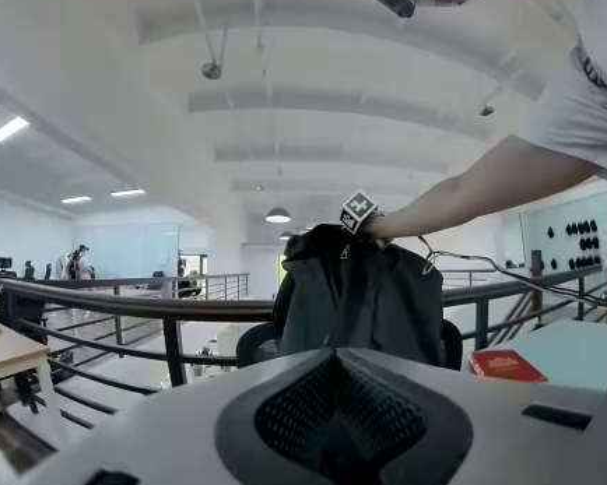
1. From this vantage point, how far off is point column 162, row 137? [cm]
267.0 centimeters
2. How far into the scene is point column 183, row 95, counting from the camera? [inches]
109.2 inches
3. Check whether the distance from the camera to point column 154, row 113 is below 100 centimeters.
no
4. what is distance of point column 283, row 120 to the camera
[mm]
3528 millimeters
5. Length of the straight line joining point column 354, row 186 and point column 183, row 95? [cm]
456.3 centimeters
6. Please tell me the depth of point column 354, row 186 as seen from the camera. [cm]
578.6 centimeters
